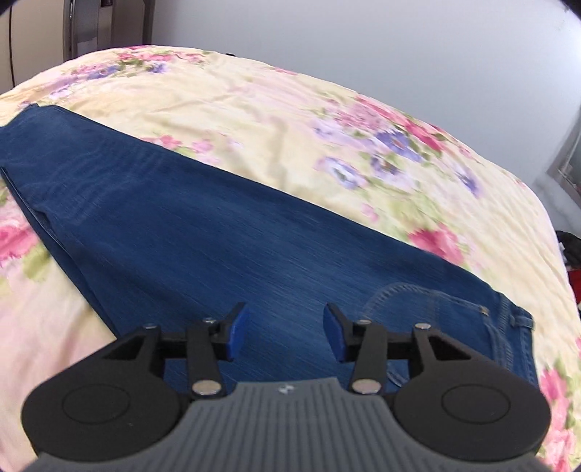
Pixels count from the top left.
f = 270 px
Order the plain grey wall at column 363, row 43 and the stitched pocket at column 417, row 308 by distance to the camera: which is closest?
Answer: The stitched pocket.
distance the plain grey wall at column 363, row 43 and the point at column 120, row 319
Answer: About 1815mm, straight-line.
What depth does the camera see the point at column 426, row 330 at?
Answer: It's about 85mm away.
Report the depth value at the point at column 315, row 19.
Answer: The depth is 1291mm.
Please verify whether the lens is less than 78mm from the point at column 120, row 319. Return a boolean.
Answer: false
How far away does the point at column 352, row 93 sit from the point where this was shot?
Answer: Estimated at 668mm.
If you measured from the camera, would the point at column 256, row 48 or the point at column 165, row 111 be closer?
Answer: The nearer one is the point at column 165, row 111.
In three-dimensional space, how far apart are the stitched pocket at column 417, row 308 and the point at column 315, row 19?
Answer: 1827mm or so.
